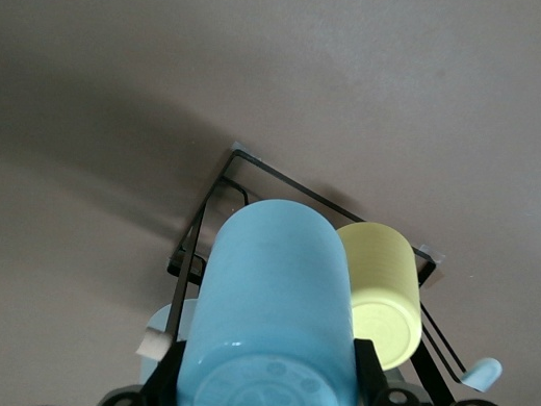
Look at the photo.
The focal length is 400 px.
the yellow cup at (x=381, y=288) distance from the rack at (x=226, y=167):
179 millimeters.
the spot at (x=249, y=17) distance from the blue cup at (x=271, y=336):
258 millimeters.
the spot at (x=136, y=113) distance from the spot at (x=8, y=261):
185 millimeters.
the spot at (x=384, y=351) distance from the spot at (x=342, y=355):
130 millimeters.
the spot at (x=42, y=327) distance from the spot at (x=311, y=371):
382 millimeters.
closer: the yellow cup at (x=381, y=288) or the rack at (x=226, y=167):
The yellow cup.
